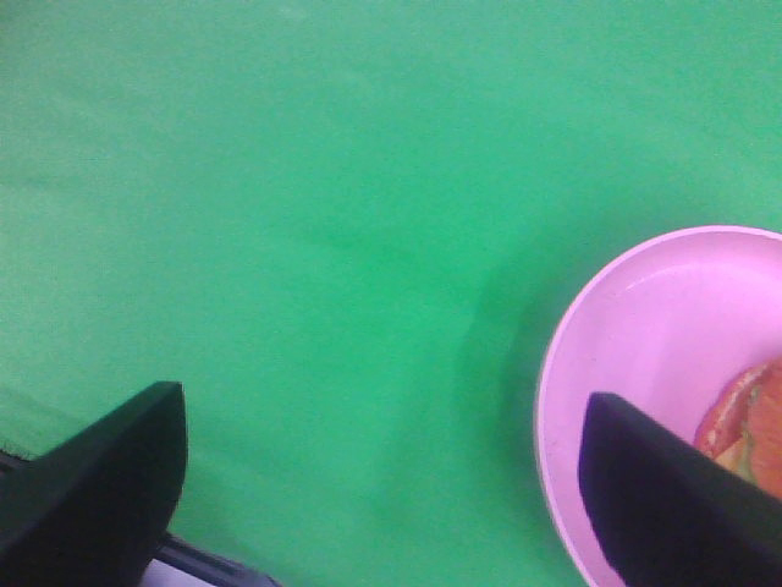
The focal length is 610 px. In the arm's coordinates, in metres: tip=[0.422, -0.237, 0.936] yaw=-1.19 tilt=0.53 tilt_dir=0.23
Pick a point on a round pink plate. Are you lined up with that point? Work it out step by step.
Round pink plate: at (679, 312)
Where the gripper would land: (349, 391)
Gap right in the picture ≈ 0.171 m
Gap up in the picture ≈ 0.040 m
Picture right, in the arm's axes = (cos(yaw), sin(yaw)) = (cos(-1.19), sin(-1.19)) = (0.372, -0.928)
Picture up, in the arm's axes = (-sin(yaw), cos(yaw)) = (0.928, 0.372)
Move = gap right * picture right + gap up * picture up = 0.171 * (0.372, -0.928) + 0.040 * (0.928, 0.372) = (0.101, -0.144) m
Goal = tip + move = (0.422, -0.237) + (0.101, -0.144) = (0.523, -0.381) m
Length of the move = sqrt(0.101^2 + (-0.144)^2) = 0.176 m
Lined up (within 0.02 m)? 0.176 >= 0.02, so no
